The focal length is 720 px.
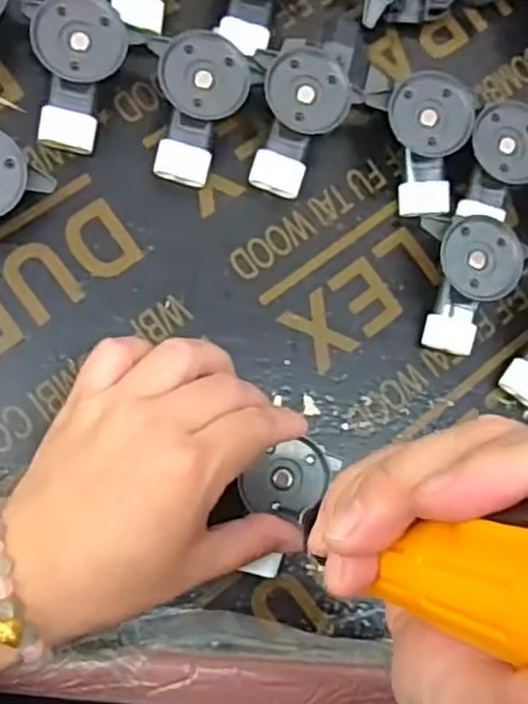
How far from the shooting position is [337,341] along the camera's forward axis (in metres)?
0.374

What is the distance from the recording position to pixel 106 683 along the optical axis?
0.309m

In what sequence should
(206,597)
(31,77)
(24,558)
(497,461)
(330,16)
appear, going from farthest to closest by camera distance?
1. (330,16)
2. (31,77)
3. (206,597)
4. (24,558)
5. (497,461)

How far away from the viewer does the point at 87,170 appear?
1.182ft

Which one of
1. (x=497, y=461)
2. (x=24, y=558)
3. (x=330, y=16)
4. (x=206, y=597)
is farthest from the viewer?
(x=330, y=16)

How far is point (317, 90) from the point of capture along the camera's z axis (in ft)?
1.216

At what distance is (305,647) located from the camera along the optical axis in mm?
336

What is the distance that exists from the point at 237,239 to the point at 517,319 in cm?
15.8

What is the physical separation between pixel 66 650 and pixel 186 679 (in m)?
0.055

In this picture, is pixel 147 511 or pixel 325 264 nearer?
pixel 147 511

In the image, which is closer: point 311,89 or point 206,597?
point 206,597

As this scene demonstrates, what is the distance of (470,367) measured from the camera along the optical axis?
1.273 ft

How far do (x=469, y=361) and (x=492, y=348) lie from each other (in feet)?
0.052

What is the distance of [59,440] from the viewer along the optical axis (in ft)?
0.934

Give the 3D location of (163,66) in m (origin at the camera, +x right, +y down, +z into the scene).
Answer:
(-0.049, -0.134, 0.352)

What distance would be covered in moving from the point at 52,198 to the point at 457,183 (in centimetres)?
21.1

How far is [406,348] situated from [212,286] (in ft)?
0.349

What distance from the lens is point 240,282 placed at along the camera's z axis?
369 millimetres

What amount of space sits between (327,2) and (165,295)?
193mm

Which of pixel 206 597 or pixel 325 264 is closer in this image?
pixel 206 597

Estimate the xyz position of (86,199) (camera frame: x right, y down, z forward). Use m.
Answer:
(-0.088, -0.074, 0.357)

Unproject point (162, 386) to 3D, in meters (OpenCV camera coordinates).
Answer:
(-0.041, 0.015, 0.287)

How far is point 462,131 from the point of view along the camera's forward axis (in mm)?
383
